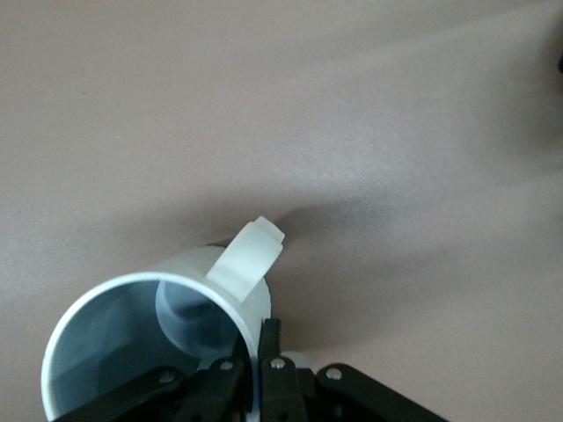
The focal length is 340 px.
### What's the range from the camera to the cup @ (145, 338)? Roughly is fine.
190 mm

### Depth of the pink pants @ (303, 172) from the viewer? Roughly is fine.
not in frame

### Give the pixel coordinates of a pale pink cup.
not in this picture

